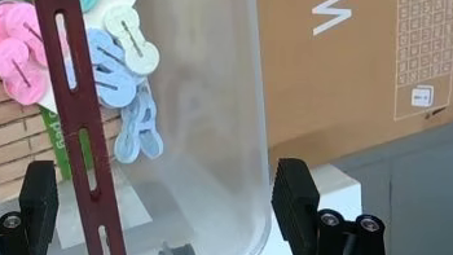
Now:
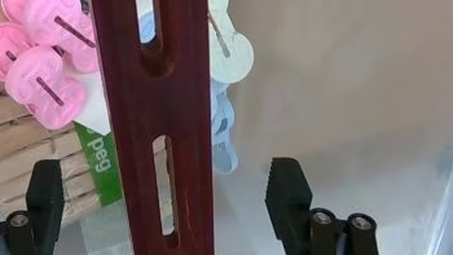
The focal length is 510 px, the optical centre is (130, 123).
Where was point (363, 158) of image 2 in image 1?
[268, 157]
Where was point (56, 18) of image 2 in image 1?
[24, 23]
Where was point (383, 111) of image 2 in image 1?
[276, 117]
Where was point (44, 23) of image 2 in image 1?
[16, 25]
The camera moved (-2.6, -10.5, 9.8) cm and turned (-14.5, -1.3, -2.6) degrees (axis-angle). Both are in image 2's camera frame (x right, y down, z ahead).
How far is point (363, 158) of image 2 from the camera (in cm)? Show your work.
Same point in image 1: (268, 157)
Lens distortion: small
With the camera's turn undone = (268, 157) rotated by (14.5, 1.3, 2.6) degrees = (284, 33)
Parallax in y = 33 - 158 = -125 px
Pixels from centre = 33 - 123 = -90 px
Depth = (focal length × move down - pixels from centre × move ahead) / parallax = (510 × (-10.5) - (-90) × 9.8) / (-125) = (-5355 - (-882)) / (-125) = -4473 / (-125) = 35.8 cm
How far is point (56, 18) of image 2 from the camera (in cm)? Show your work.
Same point in image 1: (24, 23)
Lens distortion: small
With the camera's turn undone = (24, 23) rotated by (14.5, 1.3, 2.6) degrees = (35, -125)
Parallax in y = -125 - 18 = -143 px
Pixels from centre = -125 - 123 = -248 px
Depth = (focal length × move down - pixels from centre × move ahead) / parallax = (510 × (-10.5) - (-248) × 9.8) / (-143) = (-5355 - (-2430.4)) / (-143) = -2924.6 / (-143) = 20.5 cm
